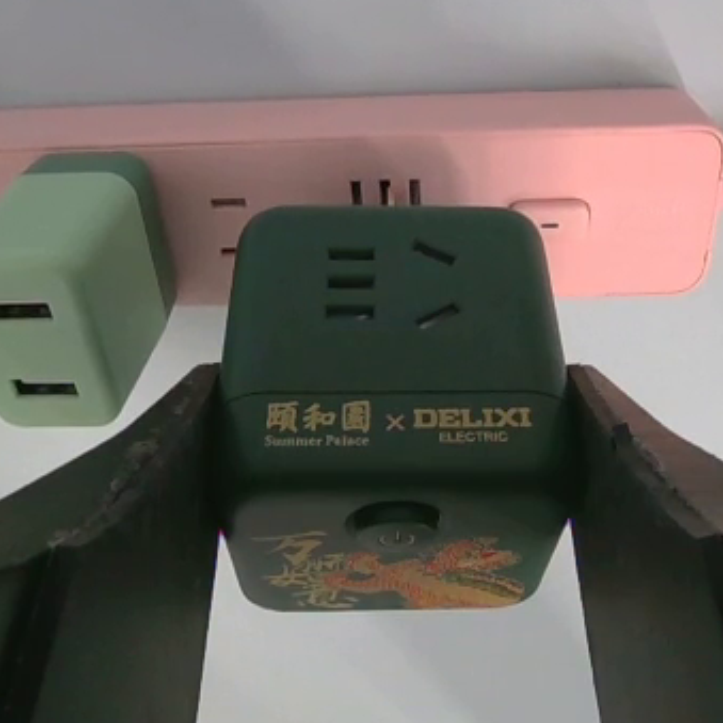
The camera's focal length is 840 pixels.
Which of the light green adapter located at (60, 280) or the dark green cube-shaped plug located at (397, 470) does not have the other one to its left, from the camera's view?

the light green adapter

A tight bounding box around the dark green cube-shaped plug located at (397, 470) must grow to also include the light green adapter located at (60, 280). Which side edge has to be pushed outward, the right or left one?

left

